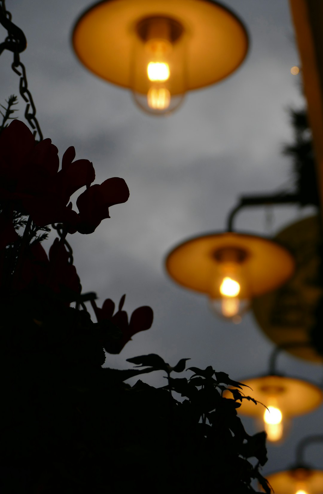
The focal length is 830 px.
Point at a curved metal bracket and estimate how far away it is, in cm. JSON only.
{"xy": [260, 203], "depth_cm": 243.8}
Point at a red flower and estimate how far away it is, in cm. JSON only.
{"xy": [49, 271], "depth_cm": 78.6}
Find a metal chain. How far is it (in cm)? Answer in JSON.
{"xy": [27, 97], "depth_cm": 88.3}
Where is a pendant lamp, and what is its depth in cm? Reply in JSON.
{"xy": [229, 269], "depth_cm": 226.3}
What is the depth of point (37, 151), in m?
0.767
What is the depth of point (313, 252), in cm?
286.1
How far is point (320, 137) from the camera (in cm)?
166.7
